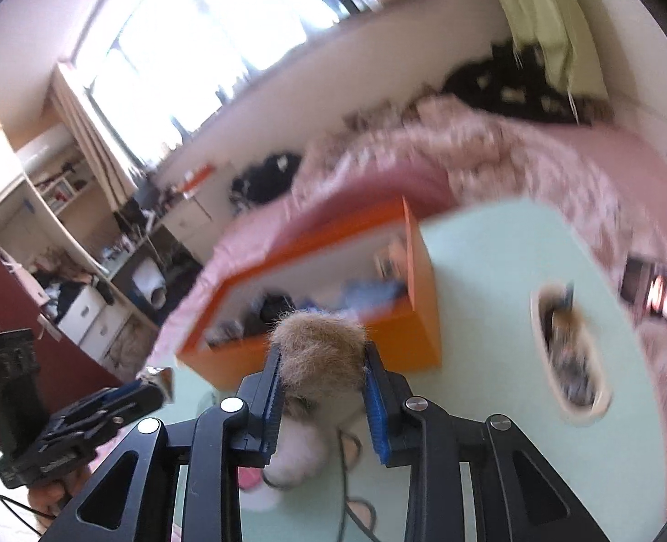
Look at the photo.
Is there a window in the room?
Yes, there is

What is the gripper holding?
A brown fur ball

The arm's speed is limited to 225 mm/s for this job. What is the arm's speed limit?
225 mm/s

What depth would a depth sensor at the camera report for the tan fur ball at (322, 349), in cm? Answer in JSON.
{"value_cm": 9.7}

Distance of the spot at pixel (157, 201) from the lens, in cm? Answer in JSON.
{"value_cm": 176.4}

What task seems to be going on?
A gripper is picking up or moving a fluffy ball near an open box.

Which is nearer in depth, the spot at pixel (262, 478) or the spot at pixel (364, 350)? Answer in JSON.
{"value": "spot at pixel (364, 350)"}

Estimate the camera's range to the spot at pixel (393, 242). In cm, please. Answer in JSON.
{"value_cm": 24.7}

